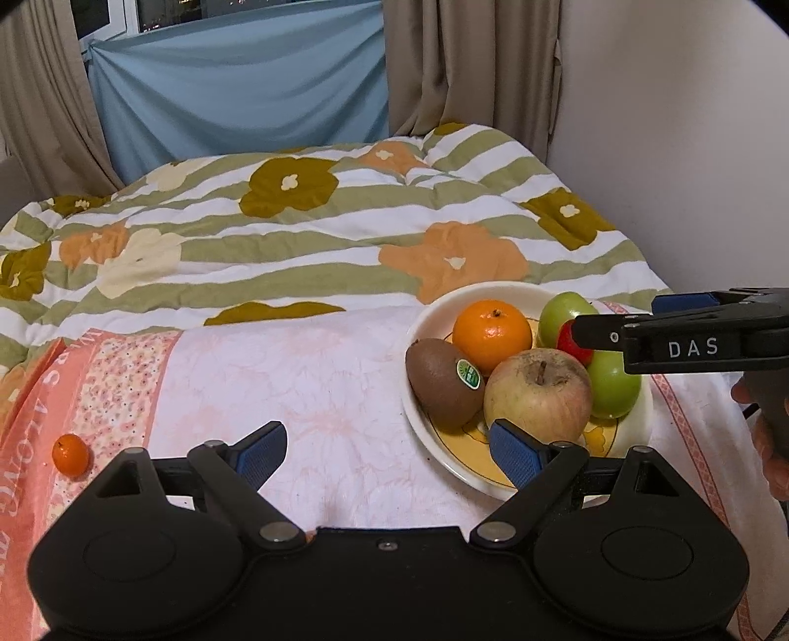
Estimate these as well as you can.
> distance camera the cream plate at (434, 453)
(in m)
Looks like 0.209 metres.
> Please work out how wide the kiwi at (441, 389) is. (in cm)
Something like 4.3 centimetres.
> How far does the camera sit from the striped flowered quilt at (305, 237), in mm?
Somewhere near 722 millimetres.
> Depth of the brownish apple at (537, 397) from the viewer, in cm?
The depth is 19.6 centimetres.
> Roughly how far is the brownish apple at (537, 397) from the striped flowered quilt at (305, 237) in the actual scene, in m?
That's roughly 0.634 metres.
